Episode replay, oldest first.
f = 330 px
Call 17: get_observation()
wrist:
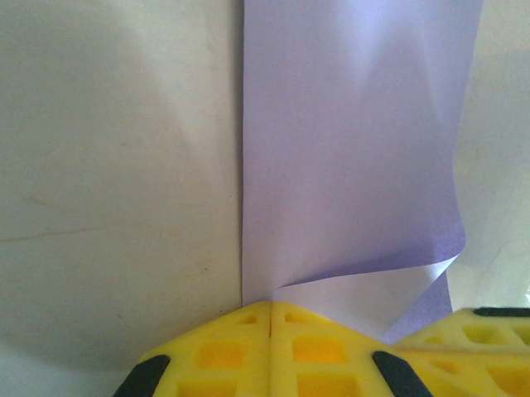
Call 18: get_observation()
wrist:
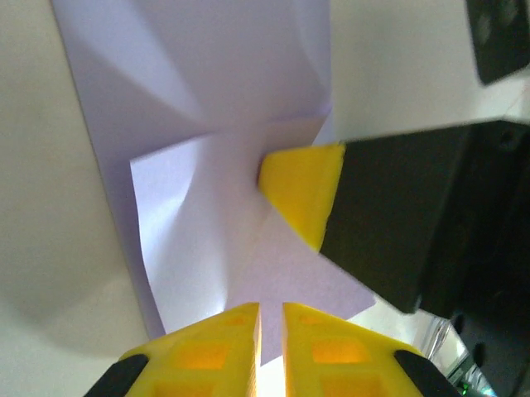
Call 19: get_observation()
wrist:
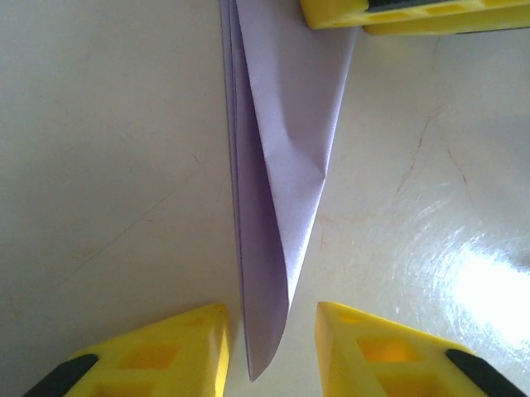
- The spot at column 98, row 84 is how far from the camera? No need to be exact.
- 77 mm
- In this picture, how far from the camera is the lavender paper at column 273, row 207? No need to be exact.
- 101 mm
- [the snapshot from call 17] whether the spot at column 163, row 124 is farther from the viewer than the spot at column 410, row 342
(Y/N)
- N
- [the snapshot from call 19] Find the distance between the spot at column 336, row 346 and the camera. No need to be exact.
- 68 mm
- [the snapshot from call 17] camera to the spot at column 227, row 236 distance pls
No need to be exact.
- 79 mm
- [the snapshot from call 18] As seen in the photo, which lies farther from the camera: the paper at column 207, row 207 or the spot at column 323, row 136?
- The spot at column 323, row 136
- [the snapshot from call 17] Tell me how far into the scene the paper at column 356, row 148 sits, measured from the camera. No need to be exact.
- 96 mm
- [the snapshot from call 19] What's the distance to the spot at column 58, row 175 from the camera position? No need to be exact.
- 74 mm
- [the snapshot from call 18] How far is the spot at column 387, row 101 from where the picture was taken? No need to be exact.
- 172 mm
